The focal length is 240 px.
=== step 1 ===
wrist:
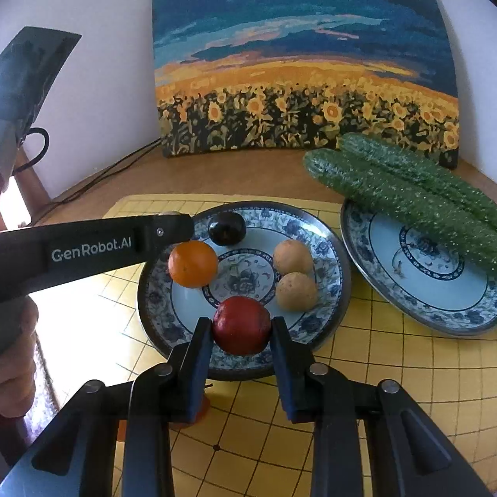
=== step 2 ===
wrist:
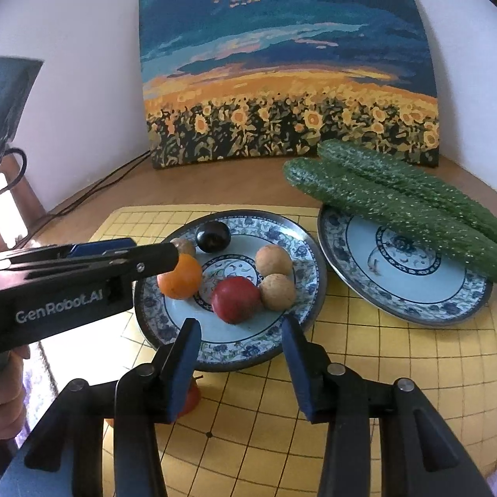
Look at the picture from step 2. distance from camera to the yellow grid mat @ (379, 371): 12.3 centimetres
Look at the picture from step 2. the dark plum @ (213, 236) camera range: 19.3 centimetres
